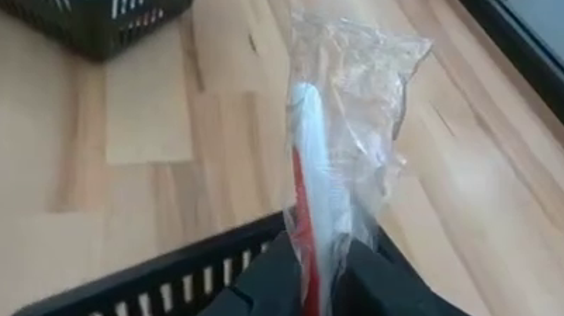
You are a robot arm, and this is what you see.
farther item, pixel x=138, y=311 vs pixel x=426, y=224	pixel x=426, y=224
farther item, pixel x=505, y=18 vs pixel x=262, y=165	pixel x=505, y=18
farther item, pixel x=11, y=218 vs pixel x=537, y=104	pixel x=537, y=104
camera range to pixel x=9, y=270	0.17 m
